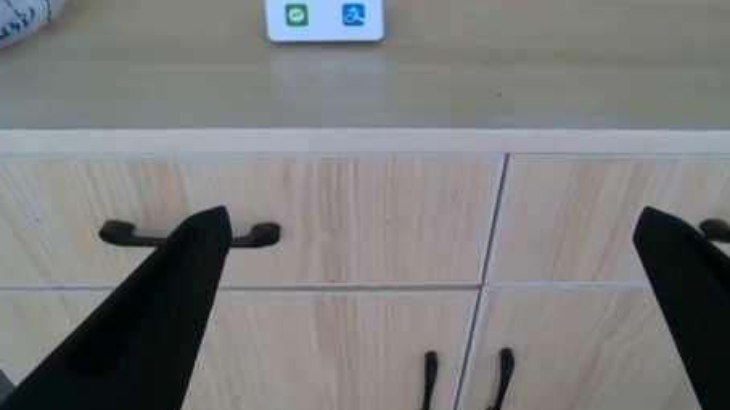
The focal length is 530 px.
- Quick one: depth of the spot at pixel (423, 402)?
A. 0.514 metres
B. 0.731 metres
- A
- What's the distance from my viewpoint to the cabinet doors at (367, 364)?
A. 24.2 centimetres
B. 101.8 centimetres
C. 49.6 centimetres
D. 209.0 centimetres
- C
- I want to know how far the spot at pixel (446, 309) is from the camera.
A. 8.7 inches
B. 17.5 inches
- B
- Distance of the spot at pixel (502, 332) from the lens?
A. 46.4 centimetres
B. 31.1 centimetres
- A
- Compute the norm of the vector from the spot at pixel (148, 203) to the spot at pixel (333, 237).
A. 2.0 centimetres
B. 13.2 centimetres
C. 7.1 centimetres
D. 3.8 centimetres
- B
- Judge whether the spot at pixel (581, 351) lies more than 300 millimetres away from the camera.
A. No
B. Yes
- B
